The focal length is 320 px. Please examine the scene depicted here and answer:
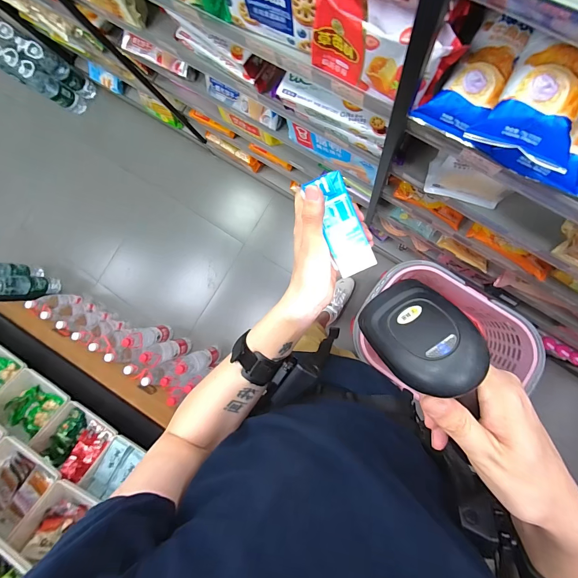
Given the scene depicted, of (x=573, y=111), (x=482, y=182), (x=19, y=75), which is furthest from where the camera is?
(x=19, y=75)

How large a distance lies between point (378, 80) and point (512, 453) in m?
0.429

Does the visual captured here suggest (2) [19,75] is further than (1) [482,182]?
Yes

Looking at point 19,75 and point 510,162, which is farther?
point 19,75

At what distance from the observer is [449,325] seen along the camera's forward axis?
224 mm

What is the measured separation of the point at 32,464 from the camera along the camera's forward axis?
3.439ft

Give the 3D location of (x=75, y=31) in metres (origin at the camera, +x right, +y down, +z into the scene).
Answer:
(-0.772, -0.936, 1.103)

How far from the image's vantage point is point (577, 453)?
64.10 inches

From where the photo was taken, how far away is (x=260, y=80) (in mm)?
601

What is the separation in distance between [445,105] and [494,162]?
10.1 centimetres

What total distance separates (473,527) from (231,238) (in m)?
1.594

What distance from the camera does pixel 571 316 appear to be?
819 millimetres

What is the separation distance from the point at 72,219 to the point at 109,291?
471 millimetres

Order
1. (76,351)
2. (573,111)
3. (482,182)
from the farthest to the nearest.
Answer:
1. (76,351)
2. (482,182)
3. (573,111)

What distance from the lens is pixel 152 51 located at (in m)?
0.837

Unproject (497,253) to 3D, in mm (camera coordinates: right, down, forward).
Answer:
(477, -83, 690)

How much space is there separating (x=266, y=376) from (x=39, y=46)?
2.054 metres

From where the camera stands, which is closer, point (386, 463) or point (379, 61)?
point (386, 463)

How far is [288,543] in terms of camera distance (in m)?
0.223

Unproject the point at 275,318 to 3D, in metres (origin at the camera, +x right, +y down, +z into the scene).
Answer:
(-0.014, 0.031, 0.365)

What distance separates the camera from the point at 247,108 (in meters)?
0.785

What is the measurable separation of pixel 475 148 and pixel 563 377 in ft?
5.494

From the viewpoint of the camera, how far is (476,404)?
23.8cm
